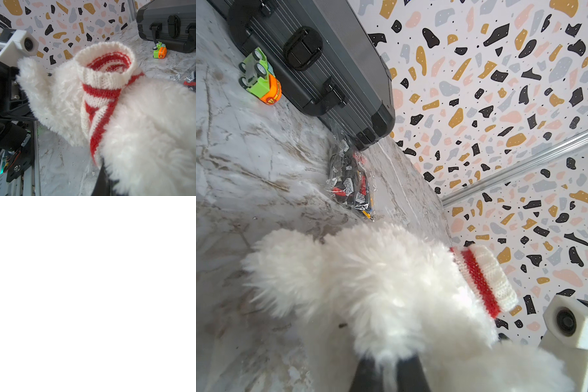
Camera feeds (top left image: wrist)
* **object length the small green-and-orange toy car at (160, 51):** 2 inches
* **camera-nearest of the red-and-white striped knit garment at (102, 88) and the small green-and-orange toy car at (160, 51):** the red-and-white striped knit garment
